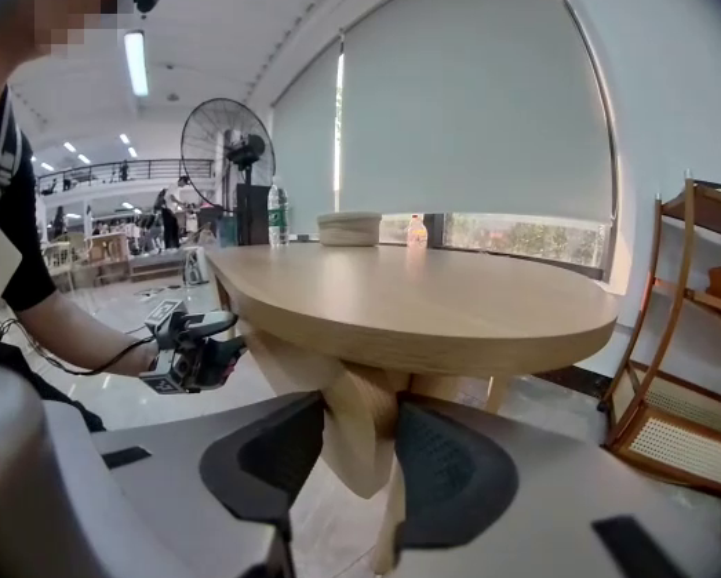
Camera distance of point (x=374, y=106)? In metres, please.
~1.35 meters
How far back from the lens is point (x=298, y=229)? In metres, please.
~2.56 meters
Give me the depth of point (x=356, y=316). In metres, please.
~0.09 meters
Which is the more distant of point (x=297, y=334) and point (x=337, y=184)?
Point (x=337, y=184)
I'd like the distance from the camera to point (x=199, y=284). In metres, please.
~2.09 meters
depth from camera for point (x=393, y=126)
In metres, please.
~1.27 meters
